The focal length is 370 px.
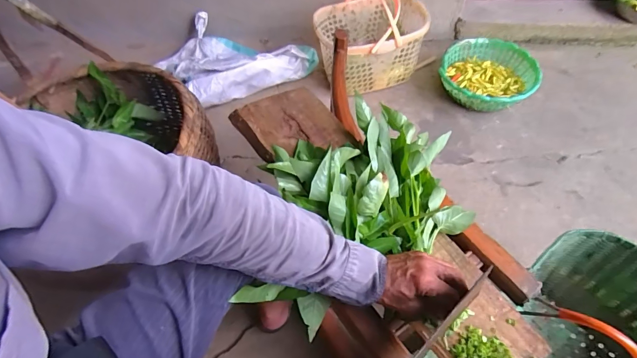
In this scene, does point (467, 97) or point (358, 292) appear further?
point (467, 97)

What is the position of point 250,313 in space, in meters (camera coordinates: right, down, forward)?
(-0.170, 0.336, 0.919)

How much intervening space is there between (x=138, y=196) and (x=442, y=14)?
59.98 inches

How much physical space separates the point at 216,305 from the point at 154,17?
1.476 meters

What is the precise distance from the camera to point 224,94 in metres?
1.313

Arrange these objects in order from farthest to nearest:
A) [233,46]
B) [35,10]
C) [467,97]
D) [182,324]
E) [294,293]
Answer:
[233,46]
[467,97]
[35,10]
[294,293]
[182,324]

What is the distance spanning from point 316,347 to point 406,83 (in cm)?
97.5

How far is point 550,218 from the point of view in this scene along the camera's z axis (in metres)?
1.046

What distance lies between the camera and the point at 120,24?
1.602 metres

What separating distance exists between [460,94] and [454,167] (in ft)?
0.921

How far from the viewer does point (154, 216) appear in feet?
1.050

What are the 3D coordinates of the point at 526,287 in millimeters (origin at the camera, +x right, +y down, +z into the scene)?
(313, 164, 546)

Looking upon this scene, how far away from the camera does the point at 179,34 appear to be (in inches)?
63.00

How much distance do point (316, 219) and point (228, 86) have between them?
0.972 m

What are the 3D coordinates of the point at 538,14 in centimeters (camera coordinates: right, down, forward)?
(90.6, -67.6, 151.1)

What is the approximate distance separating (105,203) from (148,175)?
4.7 cm

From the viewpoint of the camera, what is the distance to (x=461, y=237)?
0.594 m

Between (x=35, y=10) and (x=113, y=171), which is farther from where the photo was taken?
(x=35, y=10)

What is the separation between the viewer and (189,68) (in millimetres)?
1328

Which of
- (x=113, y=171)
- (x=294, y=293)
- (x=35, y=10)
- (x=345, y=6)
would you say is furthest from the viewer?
(x=345, y=6)

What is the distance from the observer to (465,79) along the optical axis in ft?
4.331

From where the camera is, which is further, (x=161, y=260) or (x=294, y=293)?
(x=294, y=293)

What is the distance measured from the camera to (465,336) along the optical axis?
51.0cm
